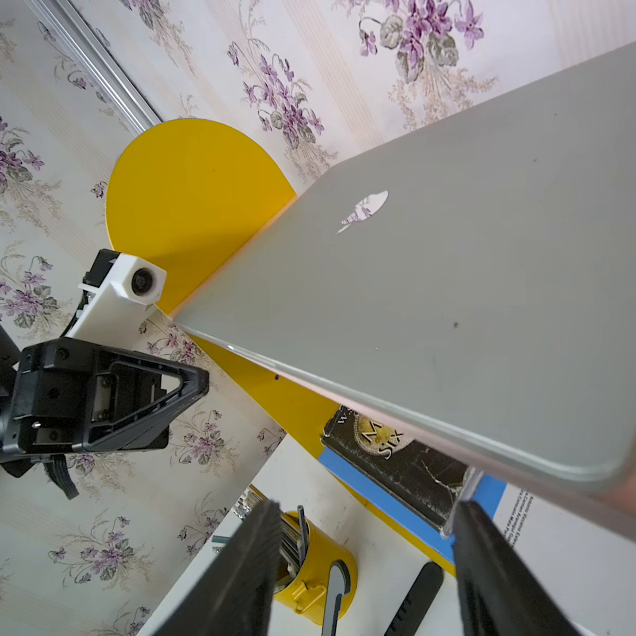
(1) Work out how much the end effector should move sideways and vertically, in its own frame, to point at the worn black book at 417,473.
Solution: Right 6.0 centimeters, then down 21.9 centimeters.
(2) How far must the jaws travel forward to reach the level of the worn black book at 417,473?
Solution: 20.5 centimeters.
